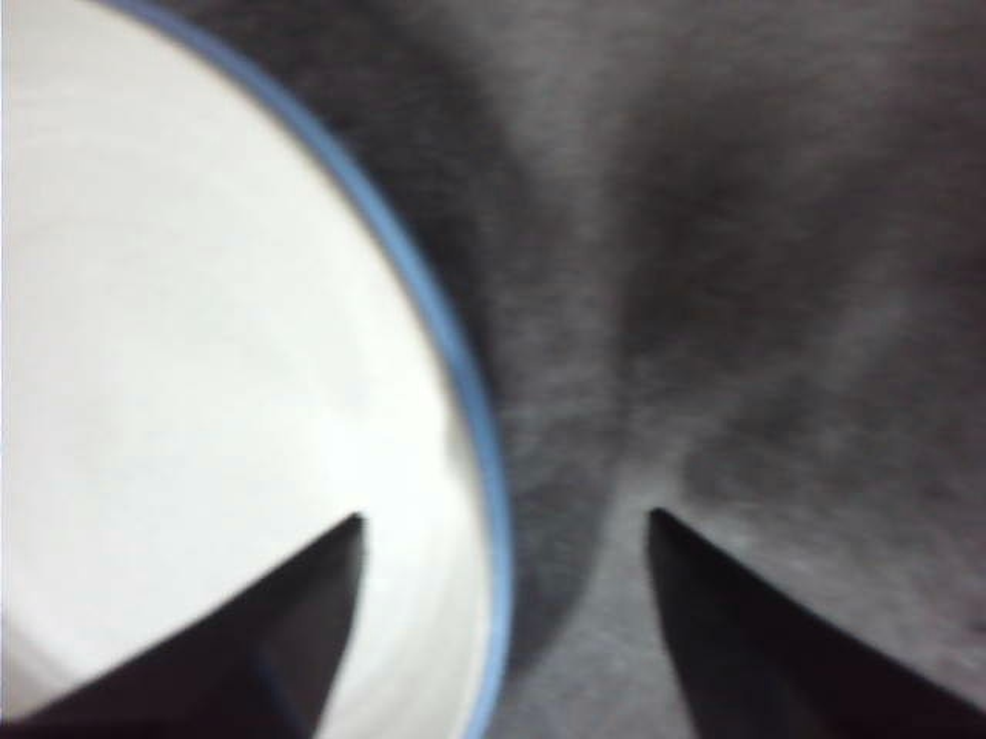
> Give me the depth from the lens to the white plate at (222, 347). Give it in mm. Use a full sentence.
The camera sees the white plate at (222, 347) at a depth of 153 millimetres.
